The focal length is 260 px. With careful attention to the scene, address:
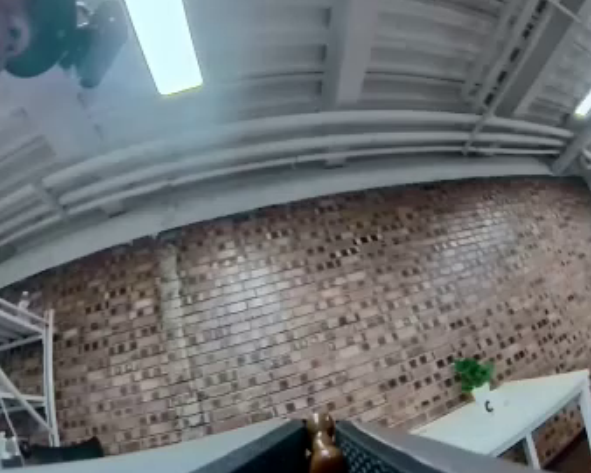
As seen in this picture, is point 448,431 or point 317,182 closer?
point 448,431

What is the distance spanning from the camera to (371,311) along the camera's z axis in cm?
143.3

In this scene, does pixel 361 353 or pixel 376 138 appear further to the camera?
pixel 376 138

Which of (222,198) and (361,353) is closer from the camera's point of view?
(361,353)

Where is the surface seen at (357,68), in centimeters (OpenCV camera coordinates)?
(33.2, -98.9, 143.7)

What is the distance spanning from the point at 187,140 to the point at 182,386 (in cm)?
134.3

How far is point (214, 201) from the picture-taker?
6.049 ft

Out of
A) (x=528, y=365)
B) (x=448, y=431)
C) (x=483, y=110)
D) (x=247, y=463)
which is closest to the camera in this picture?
(x=247, y=463)

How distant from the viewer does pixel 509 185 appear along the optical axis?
6.968 ft

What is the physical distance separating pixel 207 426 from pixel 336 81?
2.046m

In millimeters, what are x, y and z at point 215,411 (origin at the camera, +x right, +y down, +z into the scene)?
(-430, 863, 1129)

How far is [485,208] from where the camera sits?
1926mm

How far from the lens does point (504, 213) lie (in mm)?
1910

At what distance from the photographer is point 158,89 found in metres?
1.074

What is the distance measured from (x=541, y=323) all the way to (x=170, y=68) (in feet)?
8.734

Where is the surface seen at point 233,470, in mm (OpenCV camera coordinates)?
(-19, 61, 53)

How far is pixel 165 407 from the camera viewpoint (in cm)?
113.0

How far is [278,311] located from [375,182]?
122.9 cm

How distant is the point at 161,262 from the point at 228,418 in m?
1.014

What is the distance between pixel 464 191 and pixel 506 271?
2.550 feet

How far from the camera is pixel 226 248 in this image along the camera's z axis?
1651 millimetres

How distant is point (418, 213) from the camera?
72.64 inches

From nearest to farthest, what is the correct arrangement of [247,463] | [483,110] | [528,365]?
[247,463]
[528,365]
[483,110]
